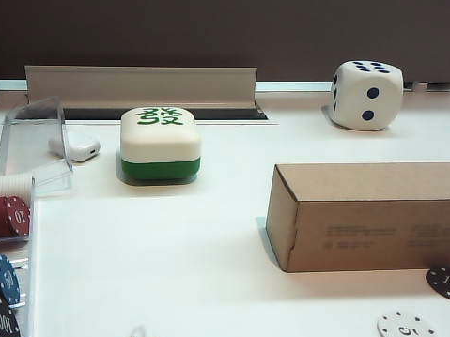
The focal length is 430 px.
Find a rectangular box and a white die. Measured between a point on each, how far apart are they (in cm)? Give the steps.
Rectangular box: pixel (401, 214), depth ≈ 32.5 cm
White die: pixel (365, 101), depth ≈ 59.1 cm
Difference in the image plane ≈ 16.3 cm
Depth difference = 59.1 - 32.5 = 26.6 cm
Distance = sqrt(difference in the image plane^2 + depth difference^2) = sqrt(16.3^2 + 26.6^2) = 31.2 cm
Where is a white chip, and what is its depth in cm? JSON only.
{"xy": [403, 330], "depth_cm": 29.3}
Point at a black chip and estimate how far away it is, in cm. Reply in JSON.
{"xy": [449, 282], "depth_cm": 33.7}
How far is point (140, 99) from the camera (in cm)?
69.5
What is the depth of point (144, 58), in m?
0.695
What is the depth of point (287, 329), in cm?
29.3
